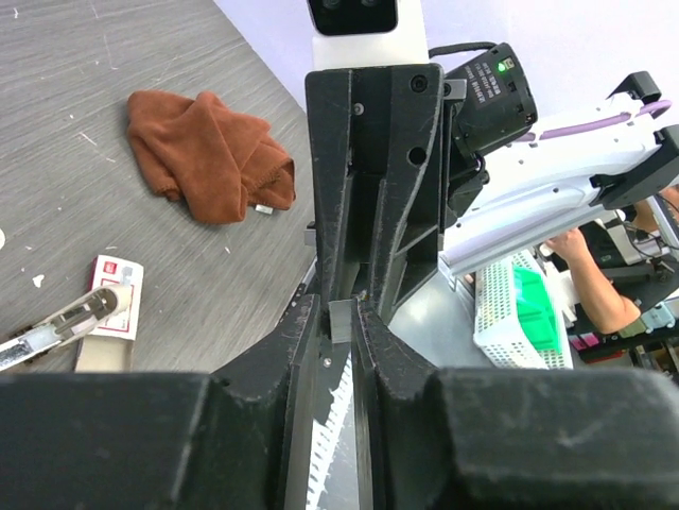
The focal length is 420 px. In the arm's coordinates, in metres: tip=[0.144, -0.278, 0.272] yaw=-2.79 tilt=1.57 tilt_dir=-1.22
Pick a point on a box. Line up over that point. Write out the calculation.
Box: at (104, 351)
Going straight down, the gripper lands at: (83, 442)
Error right in the image ≈ -0.009 m, ignoring height (the point only appears right of the landing spot because of the viewpoint)
Error up in the image ≈ 0.065 m
Image right, in the arm's axes = (cos(yaw), sin(yaw)) = (cos(-2.79), sin(-2.79)) = (-0.939, -0.344)
Image up, in the arm's axes = (-sin(yaw), cos(yaw)) = (0.344, -0.939)
Move = error right · image right + error up · image up = -0.009 · (-0.939, -0.344) + 0.065 · (0.344, -0.939) = (0.031, -0.058) m
New position = tip + move = (0.144, -0.278) + (0.031, -0.058) = (0.175, -0.336) m
Length of the move = √(0.031² + (-0.058)²) = 0.066 m
Already lined up (within 0.02 m)? 0.066 ≥ 0.02, so no
